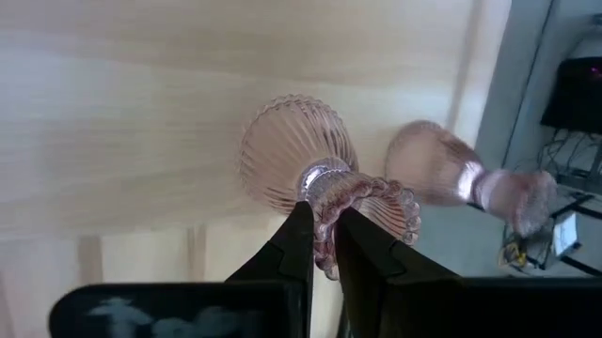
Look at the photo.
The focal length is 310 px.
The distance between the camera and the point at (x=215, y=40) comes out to 158 mm.
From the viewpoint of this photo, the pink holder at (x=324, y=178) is 144 mm away.
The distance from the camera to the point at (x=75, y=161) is 144 mm.
